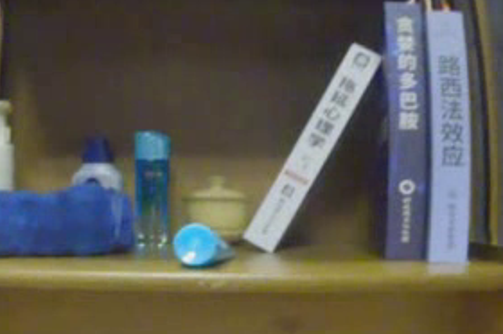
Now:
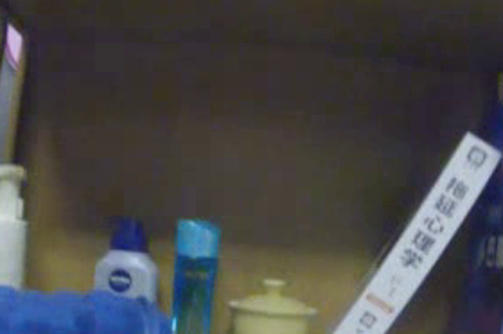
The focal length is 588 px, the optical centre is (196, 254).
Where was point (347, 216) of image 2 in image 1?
[274, 124]
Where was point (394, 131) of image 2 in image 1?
[309, 55]
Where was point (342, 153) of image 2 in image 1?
[267, 77]
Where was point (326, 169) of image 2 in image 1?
[255, 91]
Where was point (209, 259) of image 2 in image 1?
[162, 161]
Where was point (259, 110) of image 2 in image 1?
[196, 47]
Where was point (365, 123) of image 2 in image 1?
[285, 52]
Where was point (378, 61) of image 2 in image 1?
[293, 2]
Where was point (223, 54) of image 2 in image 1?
[164, 5]
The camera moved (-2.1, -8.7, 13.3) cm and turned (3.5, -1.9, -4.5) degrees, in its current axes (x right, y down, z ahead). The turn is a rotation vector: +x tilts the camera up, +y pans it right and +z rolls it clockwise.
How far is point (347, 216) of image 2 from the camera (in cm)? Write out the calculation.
Same point in image 1: (274, 124)
Lens distortion: too large to triangulate
Depth ≈ 61.4 cm
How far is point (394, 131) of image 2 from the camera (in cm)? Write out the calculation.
Same point in image 1: (309, 55)
Lens distortion: too large to triangulate
Depth ≈ 61.3 cm
